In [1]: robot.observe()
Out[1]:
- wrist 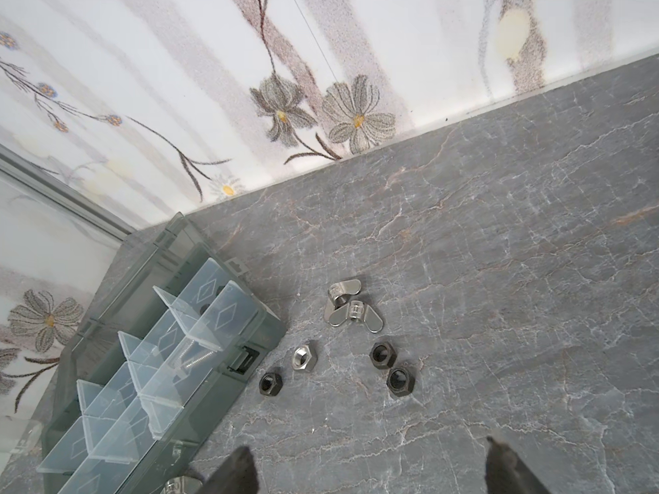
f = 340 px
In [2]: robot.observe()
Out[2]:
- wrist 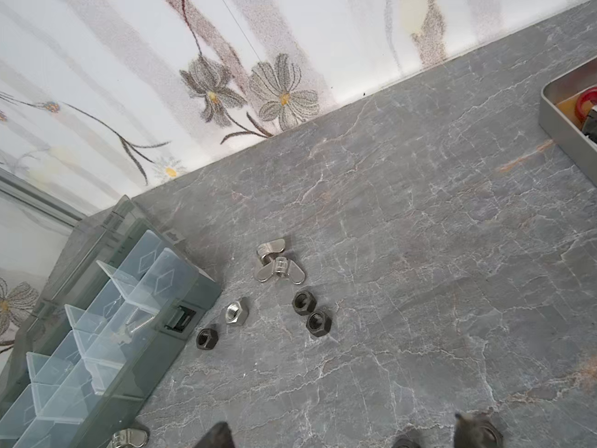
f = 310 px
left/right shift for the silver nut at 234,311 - Left 4.6 in
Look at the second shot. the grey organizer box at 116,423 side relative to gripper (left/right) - Left
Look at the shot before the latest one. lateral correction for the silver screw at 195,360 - Left 7.6 in
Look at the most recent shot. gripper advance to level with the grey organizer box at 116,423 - 6.7 in
